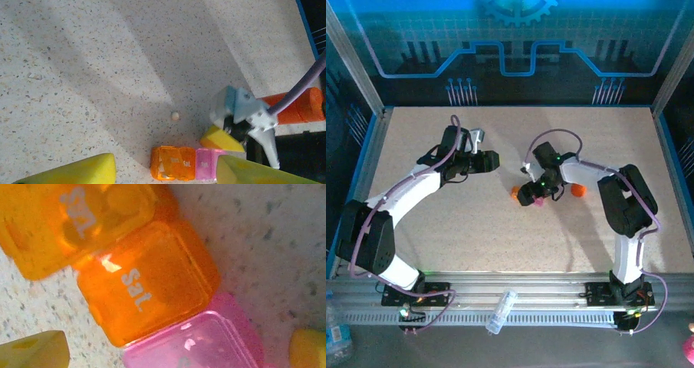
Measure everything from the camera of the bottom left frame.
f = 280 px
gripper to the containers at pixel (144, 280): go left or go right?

left

